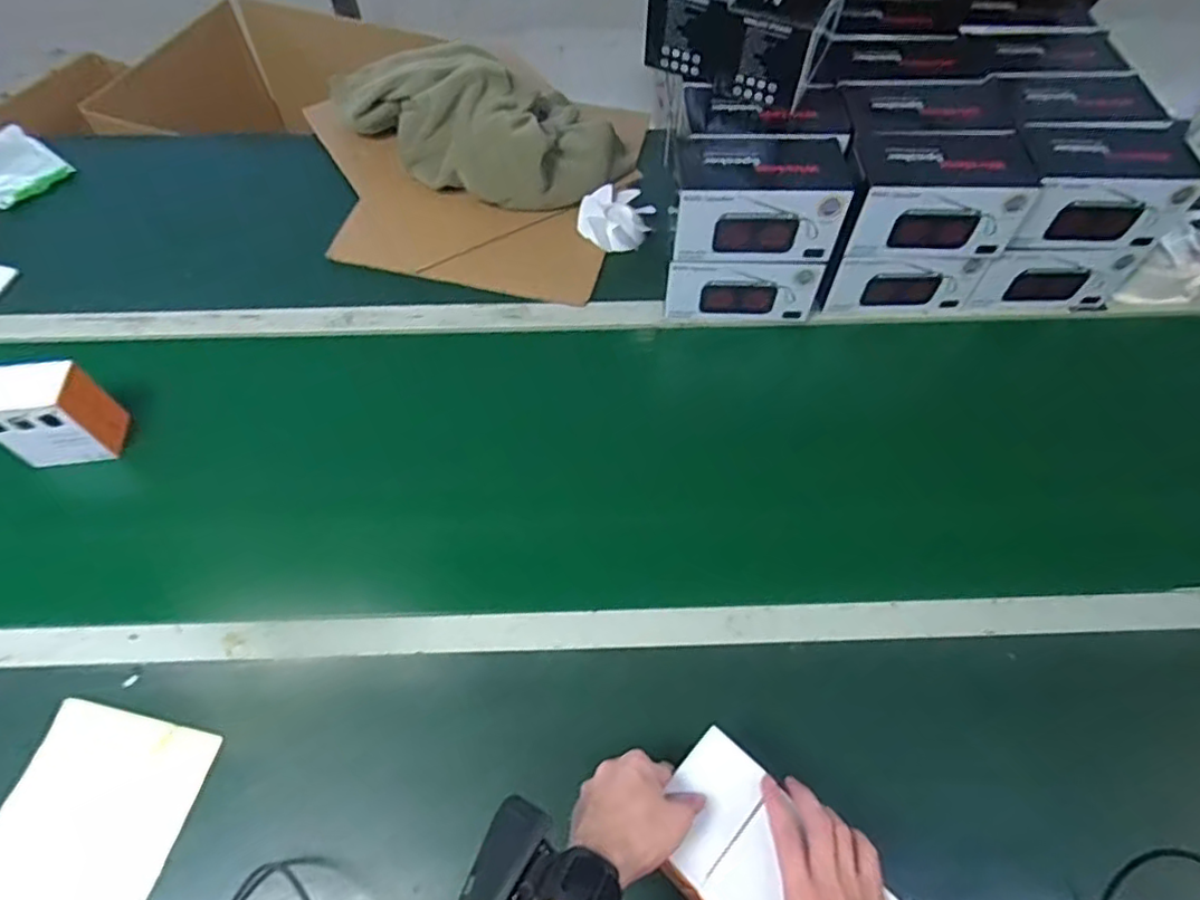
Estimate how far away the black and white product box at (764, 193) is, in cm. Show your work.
Edge pixels: (677, 195), (854, 195)
Physical span ≈ 21.8 cm
Span in pixels = 854 − 677 = 177 px
Focal length ≈ 680 px
Distance = focal length × physical span / span in pixels = 680 × 21.8 / 177 = 83.8 cm
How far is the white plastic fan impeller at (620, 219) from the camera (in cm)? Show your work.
Edge pixels: (577, 213), (654, 213)
Physical span ≈ 11.3 cm
Span in pixels = 654 − 577 = 77 px
Distance = focal length × physical span / span in pixels = 680 × 11.3 / 77 = 99.8 cm
